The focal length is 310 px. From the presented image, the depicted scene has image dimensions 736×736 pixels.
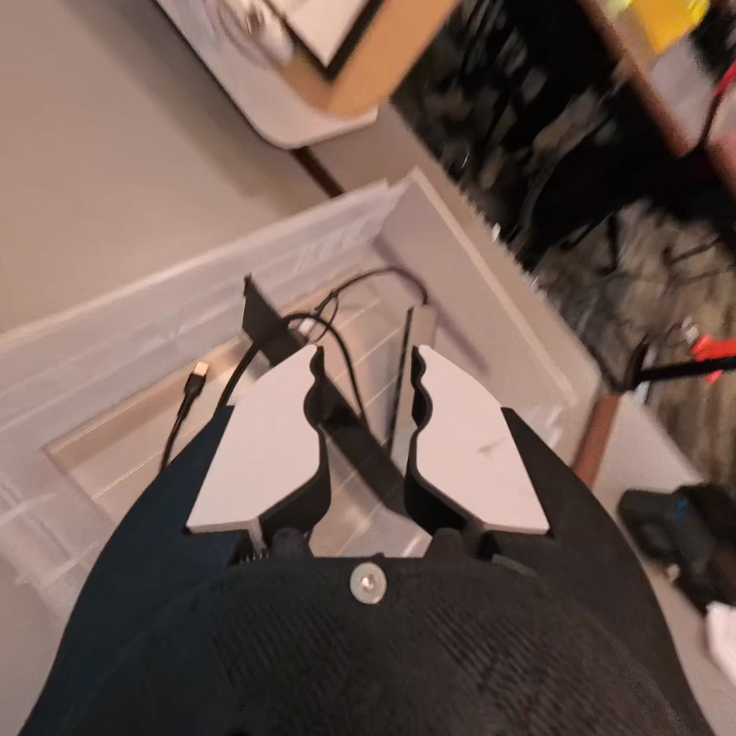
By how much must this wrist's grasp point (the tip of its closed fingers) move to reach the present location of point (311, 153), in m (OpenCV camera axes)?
(-0.057, -0.207, 0.164)

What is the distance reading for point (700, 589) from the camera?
36.1 cm

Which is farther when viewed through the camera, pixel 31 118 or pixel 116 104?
pixel 116 104

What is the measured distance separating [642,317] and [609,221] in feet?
2.288

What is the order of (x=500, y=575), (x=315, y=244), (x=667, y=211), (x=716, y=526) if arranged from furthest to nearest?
(x=667, y=211)
(x=716, y=526)
(x=315, y=244)
(x=500, y=575)

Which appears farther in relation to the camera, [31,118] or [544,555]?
[31,118]

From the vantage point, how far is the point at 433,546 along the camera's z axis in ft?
0.191

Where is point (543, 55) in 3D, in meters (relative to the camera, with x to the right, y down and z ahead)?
(0.689, -1.226, 1.210)

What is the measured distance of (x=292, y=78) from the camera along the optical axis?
0.675 feet

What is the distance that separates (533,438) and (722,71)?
266.4cm

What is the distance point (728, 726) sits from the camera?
1.214ft

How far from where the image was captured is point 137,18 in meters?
0.259

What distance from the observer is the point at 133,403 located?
7.82 inches

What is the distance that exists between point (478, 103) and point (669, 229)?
2.287 meters

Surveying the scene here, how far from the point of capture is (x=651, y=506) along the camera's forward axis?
13.45 inches

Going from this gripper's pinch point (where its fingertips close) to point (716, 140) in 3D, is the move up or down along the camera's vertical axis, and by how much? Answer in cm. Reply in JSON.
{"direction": "up", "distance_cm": 66.2}

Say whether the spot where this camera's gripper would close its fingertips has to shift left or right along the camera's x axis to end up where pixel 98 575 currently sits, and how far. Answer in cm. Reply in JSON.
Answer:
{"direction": "left", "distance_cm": 4.7}

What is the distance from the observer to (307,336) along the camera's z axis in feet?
0.858

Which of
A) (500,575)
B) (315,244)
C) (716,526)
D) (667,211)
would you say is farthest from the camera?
(667,211)

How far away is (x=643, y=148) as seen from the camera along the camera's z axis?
1.204m

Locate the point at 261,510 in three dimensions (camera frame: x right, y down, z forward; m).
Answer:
(-0.022, 0.030, 0.065)

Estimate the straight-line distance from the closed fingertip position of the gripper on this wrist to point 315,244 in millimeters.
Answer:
94

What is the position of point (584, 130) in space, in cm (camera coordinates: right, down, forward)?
(99.1, -108.8, 141.2)

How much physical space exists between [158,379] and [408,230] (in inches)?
8.41

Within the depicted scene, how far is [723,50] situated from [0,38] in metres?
2.738

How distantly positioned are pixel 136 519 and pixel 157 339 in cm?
12.8

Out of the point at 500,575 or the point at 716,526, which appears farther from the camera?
the point at 716,526
